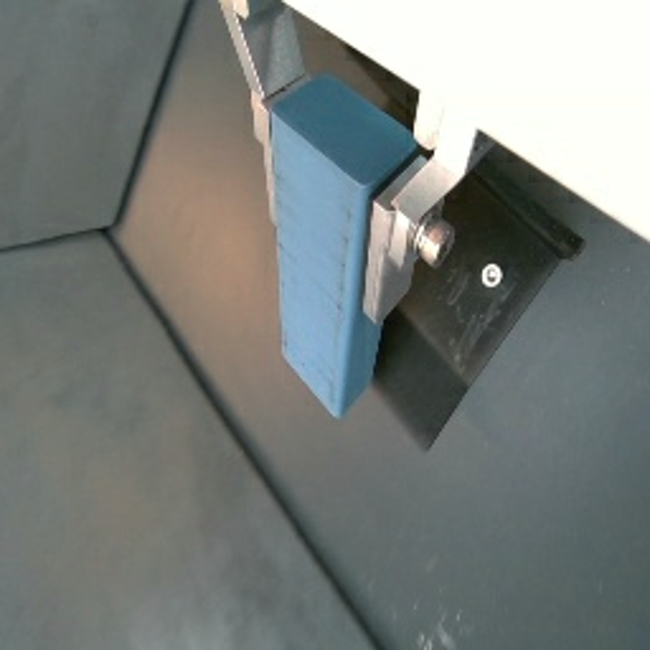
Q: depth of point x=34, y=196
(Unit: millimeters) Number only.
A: 351
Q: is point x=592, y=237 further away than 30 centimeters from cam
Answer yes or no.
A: No.
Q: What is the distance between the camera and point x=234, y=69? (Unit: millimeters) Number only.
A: 298
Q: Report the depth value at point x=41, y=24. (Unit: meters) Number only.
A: 0.299
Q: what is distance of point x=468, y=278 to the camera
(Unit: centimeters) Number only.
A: 22.6
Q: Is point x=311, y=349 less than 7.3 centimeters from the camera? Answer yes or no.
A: No.
